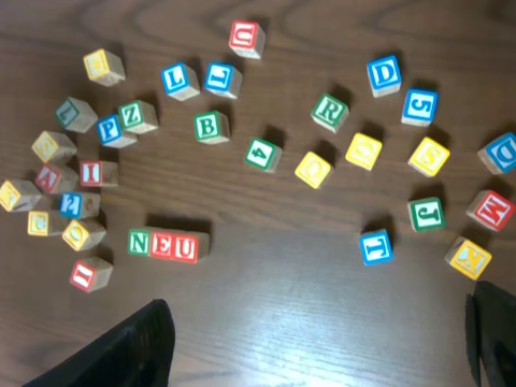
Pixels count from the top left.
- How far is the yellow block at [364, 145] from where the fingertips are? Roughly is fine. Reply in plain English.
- The yellow block at [364, 145] sits 288 mm from the gripper's fingertips.
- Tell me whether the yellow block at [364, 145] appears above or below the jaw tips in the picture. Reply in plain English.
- In the picture, the yellow block at [364, 145] is above the jaw tips.
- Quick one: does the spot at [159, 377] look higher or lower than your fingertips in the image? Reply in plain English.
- The spot at [159, 377] is lower in the image.
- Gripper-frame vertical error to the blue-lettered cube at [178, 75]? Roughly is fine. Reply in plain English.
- In the eye-in-hand camera, the up/down gap between the gripper's aim and the blue-lettered cube at [178, 75] is 26 mm up.
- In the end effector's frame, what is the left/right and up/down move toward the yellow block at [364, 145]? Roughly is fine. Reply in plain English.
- The sideways and vertical offset from the gripper's axis to the yellow block at [364, 145] is 55 mm right and 36 mm down.
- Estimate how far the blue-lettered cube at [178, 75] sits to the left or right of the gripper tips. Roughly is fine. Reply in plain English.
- Taken left-right from the claw, the blue-lettered cube at [178, 75] is located 155 mm left.
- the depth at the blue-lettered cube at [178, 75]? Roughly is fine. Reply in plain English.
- The z-distance from the camera to the blue-lettered cube at [178, 75] is 404 mm.
